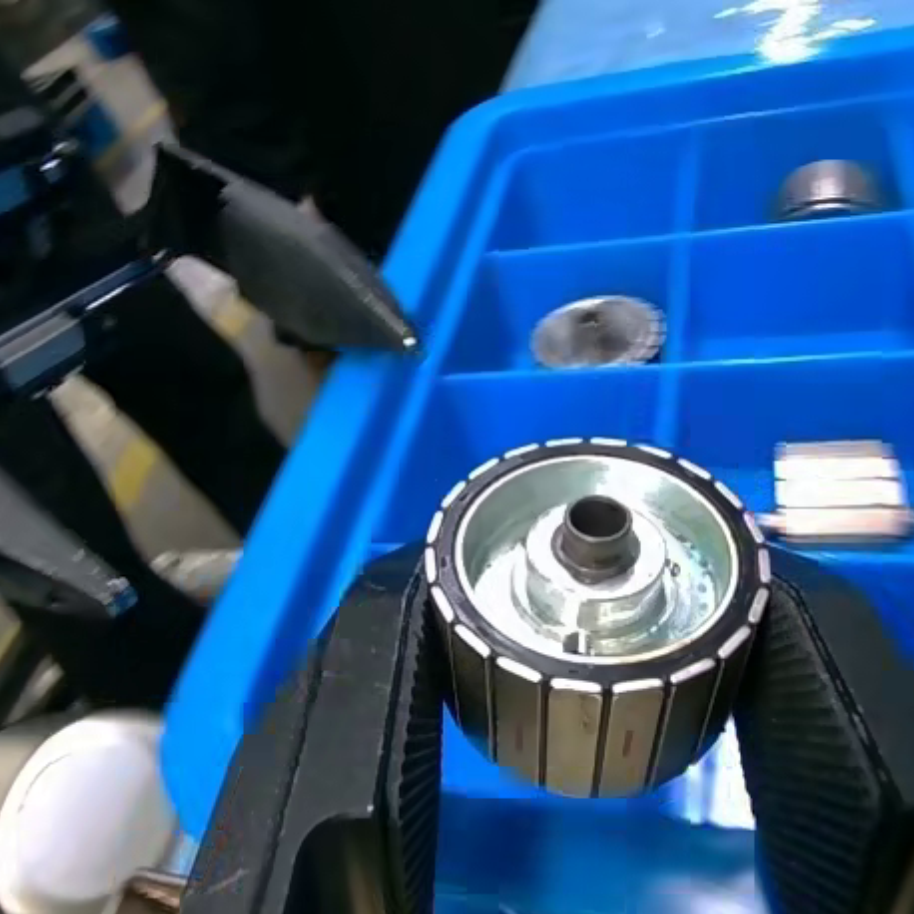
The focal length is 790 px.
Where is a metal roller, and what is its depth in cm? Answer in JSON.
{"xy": [599, 573], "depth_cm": 8.0}
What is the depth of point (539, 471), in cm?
9.5
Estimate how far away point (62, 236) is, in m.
0.169
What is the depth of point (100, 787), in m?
0.310
